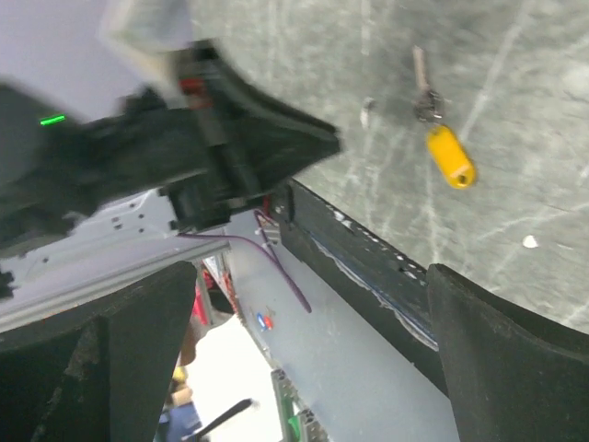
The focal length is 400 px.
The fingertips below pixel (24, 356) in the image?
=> No.
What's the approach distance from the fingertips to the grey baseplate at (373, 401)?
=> 2.9 inches.
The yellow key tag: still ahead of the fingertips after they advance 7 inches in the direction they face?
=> No.
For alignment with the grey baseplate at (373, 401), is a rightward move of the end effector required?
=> Yes.
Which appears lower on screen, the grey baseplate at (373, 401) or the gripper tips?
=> The grey baseplate at (373, 401).
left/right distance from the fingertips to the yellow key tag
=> 3.7 inches to the right.
